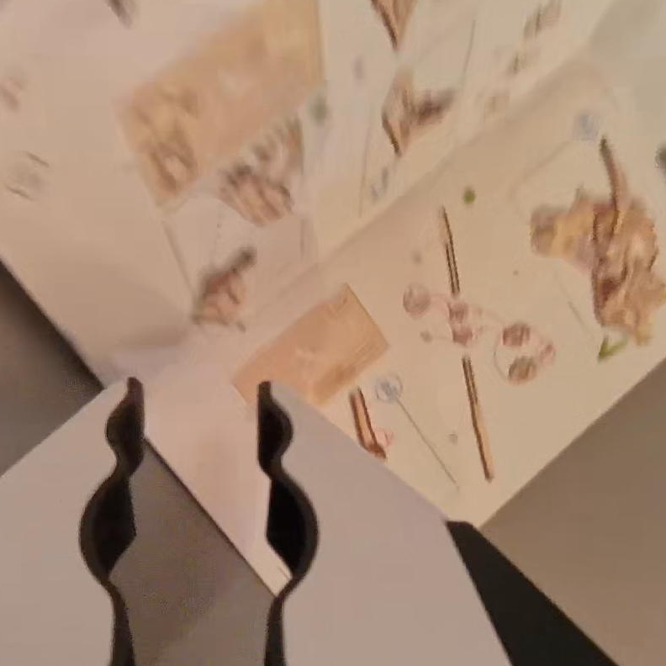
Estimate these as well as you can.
farther item, the spot at column 532, row 328 vs the spot at column 424, row 537: the spot at column 532, row 328
estimated depth of the spot at column 73, row 175: 5.4 inches
farther one between the spot at column 579, row 366 and the spot at column 305, row 658: the spot at column 579, row 366
